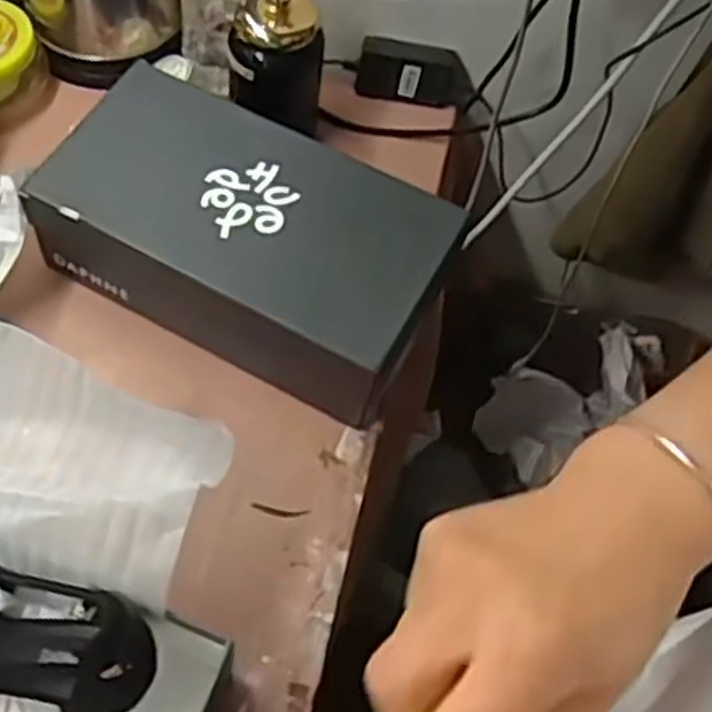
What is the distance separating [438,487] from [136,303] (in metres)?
0.509

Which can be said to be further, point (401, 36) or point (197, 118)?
point (401, 36)

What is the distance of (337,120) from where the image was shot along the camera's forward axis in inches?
32.84

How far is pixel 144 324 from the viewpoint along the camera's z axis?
708mm

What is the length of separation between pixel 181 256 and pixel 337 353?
0.129 metres

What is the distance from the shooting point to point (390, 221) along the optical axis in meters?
0.669

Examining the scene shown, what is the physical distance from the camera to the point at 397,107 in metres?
0.839

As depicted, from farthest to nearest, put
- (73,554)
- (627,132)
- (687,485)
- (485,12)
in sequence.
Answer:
(627,132) → (485,12) → (73,554) → (687,485)

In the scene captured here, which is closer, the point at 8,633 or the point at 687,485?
the point at 687,485

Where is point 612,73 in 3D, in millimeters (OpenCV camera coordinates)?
(195, -221, 736)

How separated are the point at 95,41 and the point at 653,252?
580 millimetres

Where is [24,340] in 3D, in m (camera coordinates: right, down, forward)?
(-0.202, -0.009, 0.532)

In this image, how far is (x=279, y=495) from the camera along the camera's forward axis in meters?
0.658

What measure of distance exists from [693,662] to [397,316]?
0.301 meters

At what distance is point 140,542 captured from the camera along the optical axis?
0.516 metres

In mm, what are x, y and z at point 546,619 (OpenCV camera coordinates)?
(56, 79, 289)

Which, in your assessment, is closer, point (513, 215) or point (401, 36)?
point (401, 36)

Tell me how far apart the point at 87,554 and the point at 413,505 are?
0.598m

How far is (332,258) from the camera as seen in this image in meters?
0.644

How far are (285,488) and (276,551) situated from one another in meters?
0.047

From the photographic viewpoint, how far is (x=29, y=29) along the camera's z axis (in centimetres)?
75.5

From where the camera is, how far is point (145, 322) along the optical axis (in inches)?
27.88

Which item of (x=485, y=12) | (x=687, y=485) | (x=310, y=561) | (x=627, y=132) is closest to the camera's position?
(x=687, y=485)
